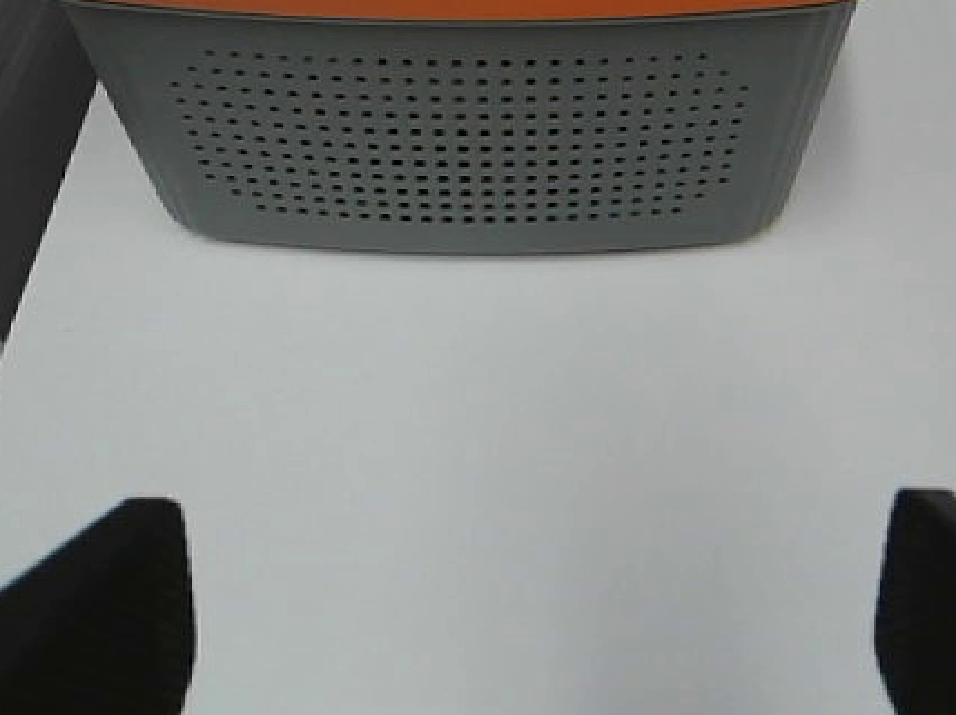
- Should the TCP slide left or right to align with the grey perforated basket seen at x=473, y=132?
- left
